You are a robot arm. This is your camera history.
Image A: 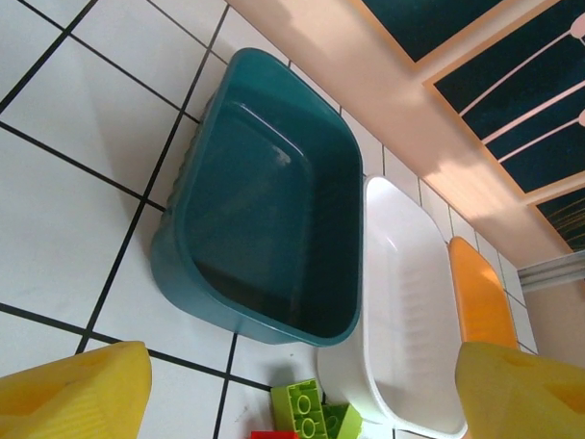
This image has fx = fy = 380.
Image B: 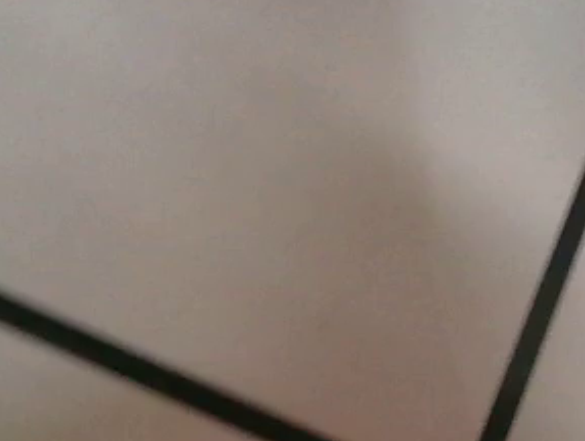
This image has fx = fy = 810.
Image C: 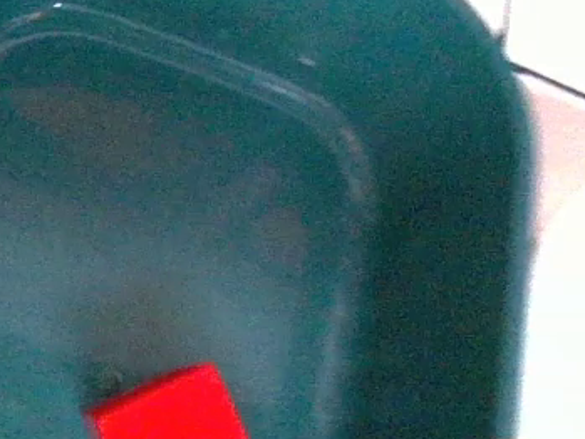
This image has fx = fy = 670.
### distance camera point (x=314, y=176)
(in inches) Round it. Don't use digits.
Nine inches.

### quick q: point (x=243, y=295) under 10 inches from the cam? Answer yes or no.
Yes.

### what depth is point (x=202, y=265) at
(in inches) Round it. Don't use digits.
Eight inches.

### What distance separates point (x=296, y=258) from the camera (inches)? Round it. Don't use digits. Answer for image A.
Fourteen inches.

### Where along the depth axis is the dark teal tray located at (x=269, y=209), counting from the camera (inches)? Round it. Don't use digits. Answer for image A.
Fourteen inches.

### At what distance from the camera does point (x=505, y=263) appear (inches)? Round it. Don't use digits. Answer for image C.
Seven inches.

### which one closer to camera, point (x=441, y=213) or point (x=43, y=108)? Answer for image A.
Point (x=43, y=108).

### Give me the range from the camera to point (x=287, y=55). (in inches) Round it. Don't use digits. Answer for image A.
Twenty inches.

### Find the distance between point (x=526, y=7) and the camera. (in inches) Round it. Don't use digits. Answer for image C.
Eleven inches.

